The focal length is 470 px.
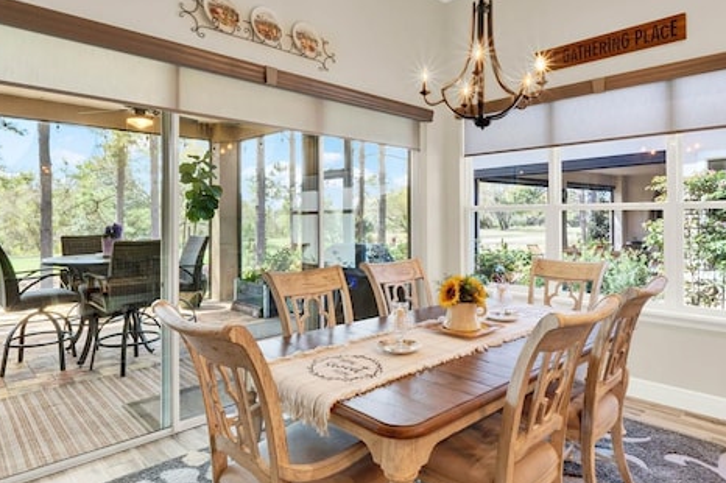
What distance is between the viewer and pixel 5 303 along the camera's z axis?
2600 mm

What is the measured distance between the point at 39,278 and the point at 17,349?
1.48ft

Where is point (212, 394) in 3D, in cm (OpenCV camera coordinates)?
(-48, 49, 154)

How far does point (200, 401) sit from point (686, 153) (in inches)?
149

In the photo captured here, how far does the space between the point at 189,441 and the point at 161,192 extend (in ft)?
5.01

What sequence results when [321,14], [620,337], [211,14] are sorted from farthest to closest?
1. [321,14]
2. [211,14]
3. [620,337]

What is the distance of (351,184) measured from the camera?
13.3 feet

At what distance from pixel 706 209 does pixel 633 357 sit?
118 centimetres

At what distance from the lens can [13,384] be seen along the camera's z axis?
2705 millimetres

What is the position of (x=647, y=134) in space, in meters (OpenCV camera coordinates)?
(2.05, -0.77, 3.27)

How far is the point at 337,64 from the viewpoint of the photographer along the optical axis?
364 centimetres

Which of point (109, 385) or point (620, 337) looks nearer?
point (620, 337)

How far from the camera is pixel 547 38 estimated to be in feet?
12.3

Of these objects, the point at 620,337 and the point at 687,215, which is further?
the point at 687,215

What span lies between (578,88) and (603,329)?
96.5 inches

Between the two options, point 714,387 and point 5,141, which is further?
point 714,387

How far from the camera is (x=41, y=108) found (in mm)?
2469

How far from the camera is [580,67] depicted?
11.7 ft

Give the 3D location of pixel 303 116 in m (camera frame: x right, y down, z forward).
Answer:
(-0.44, -0.94, 3.46)

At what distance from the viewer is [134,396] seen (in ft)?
10.1

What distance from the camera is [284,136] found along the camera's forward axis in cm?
349

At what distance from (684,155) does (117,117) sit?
3.74m

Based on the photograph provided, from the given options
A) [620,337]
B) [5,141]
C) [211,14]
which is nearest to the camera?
[620,337]
